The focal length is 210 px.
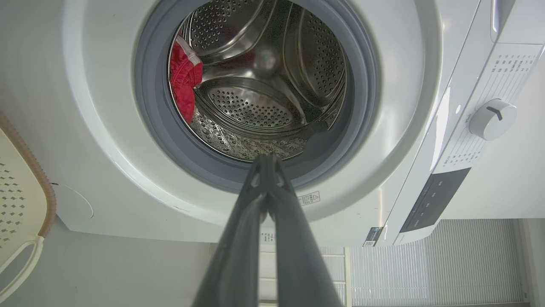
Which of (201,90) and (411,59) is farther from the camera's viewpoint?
(201,90)

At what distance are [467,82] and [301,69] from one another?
438mm

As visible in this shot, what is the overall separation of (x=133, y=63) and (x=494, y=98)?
0.50 m

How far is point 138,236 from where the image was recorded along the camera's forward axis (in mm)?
468

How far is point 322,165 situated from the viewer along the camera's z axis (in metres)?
0.36

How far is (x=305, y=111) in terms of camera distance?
2.361ft

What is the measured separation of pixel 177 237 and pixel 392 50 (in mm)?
518

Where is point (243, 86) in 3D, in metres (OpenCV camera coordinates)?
(-0.088, -0.198, 0.681)

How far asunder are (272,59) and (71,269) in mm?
782

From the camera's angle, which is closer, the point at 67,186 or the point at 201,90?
the point at 67,186

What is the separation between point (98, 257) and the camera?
0.59 m

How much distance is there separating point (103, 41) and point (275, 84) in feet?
1.56

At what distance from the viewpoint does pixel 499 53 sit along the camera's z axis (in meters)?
0.24

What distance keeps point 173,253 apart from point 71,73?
1000 millimetres

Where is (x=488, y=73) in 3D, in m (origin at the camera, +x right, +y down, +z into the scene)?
(0.281, -0.096, 0.257)

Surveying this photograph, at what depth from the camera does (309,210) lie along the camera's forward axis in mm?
414

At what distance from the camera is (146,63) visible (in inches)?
11.10

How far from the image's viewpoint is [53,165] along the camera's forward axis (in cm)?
36.3

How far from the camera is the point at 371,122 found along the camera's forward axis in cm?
31.4

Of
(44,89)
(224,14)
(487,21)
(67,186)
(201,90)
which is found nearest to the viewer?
(487,21)

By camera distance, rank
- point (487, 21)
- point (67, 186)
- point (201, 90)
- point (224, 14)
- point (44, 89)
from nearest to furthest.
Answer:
point (487, 21) → point (44, 89) → point (67, 186) → point (224, 14) → point (201, 90)

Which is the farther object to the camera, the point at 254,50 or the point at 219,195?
the point at 254,50

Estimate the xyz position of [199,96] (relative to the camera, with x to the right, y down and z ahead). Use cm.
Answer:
(-23.0, -16.6, 67.8)
